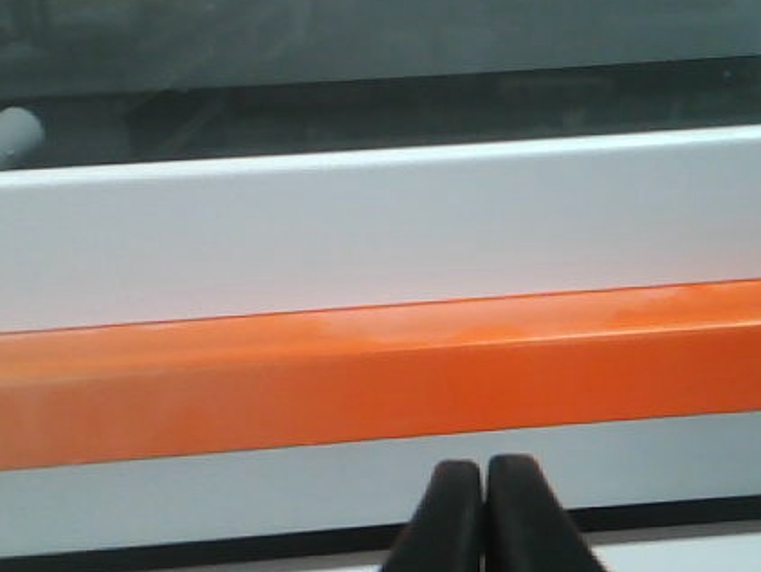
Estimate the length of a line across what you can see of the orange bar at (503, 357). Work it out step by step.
Actual size ~ 3.0 cm
Edge pixels: (499, 298), (509, 426)
Size in pixels = sqrt((509 - 499)**2 + (426 - 298)**2) = 128 px
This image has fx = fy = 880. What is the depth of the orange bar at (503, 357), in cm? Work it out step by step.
Depth = focal length * actual size / size in pixels = 880 * 3.0 / 128 = 20.6 cm
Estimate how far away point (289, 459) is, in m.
0.217
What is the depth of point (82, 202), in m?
0.191
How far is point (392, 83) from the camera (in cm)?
89.6
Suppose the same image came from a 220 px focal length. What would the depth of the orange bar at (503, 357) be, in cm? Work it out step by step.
Depth = focal length * actual size / size in pixels = 220 * 3.0 / 128 = 5.2 cm
